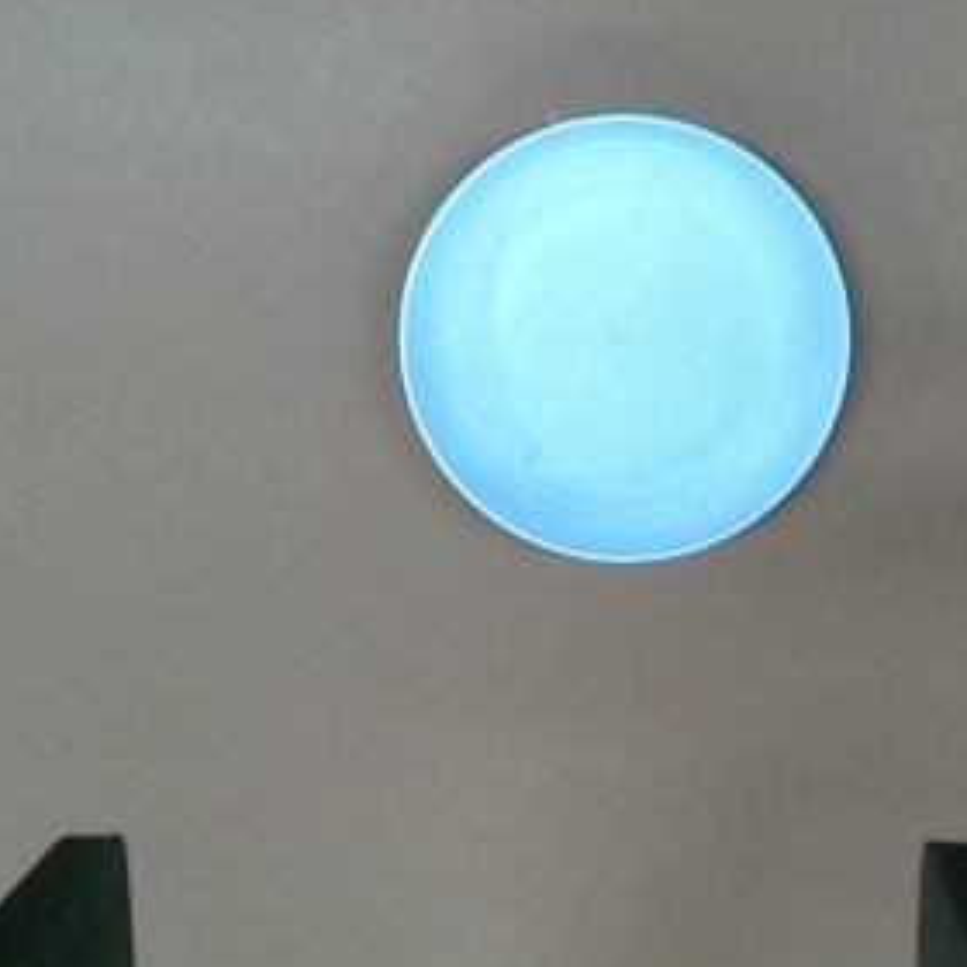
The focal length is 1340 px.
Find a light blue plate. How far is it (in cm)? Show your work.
Position in the image: (623, 322)
Opposite edges: (625, 115), (625, 561)
Size in the image = 561 - 115 = 446 px
True size: about 19.8 cm
Depth = focal length * true size / size in the image = 1340 * 19.8 / 446 = 59.5 cm
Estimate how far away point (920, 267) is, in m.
0.603
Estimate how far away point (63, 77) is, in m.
0.600
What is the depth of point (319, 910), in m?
0.673
